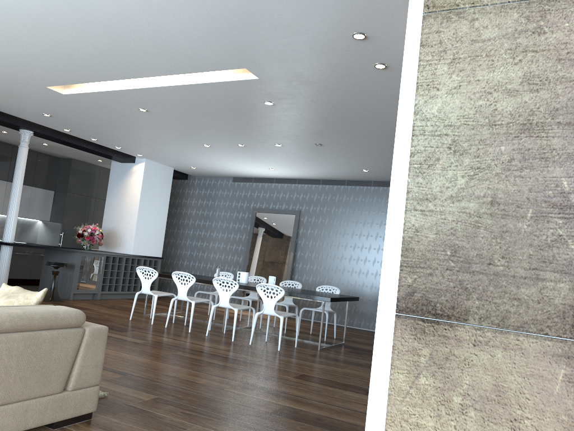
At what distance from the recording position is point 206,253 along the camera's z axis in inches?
465

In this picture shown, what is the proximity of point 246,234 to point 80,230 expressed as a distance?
351 cm

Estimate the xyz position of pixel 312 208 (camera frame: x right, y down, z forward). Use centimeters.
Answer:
(55, -15, 1071)

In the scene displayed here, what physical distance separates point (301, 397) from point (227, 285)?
9.22 ft

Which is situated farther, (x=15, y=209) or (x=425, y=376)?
(x=15, y=209)

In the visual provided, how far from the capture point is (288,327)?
8849 millimetres

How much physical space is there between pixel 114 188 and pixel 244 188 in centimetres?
289

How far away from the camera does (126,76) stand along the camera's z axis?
221 inches

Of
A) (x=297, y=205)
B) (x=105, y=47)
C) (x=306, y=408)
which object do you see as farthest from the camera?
(x=297, y=205)

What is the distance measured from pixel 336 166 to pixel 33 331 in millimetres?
7048

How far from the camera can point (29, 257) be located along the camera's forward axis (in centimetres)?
1084

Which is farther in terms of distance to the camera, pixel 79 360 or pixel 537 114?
pixel 79 360

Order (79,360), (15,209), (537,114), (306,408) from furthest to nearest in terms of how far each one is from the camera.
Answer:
(15,209) > (306,408) > (79,360) > (537,114)

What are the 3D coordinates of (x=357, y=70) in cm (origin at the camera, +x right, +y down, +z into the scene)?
(67, -137, 470)

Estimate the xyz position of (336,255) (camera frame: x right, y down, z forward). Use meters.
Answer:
(1.02, 0.82, 10.32)

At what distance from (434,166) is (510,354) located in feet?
1.97

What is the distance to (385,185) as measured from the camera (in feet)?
33.5

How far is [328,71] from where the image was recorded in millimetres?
4799

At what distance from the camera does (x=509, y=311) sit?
1436 millimetres

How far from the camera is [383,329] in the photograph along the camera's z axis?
2.40 metres

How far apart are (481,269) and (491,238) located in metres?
0.10

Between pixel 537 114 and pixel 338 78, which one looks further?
pixel 338 78

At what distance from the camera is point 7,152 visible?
1068 centimetres
